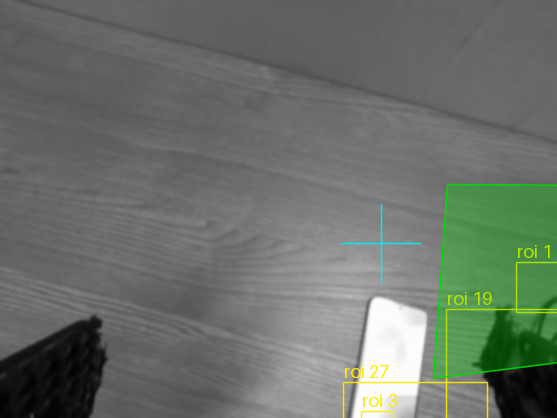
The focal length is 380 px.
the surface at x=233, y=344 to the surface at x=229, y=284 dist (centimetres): 7.1
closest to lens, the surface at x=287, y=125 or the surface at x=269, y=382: surface at x=269, y=382
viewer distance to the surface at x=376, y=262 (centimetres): 49.0
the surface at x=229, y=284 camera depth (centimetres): 46.9
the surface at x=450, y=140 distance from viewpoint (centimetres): 55.4
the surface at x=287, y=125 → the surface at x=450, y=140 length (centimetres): 24.4
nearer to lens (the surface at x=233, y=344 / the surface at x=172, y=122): surface at x=233, y=344
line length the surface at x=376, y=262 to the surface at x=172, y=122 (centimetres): 33.8
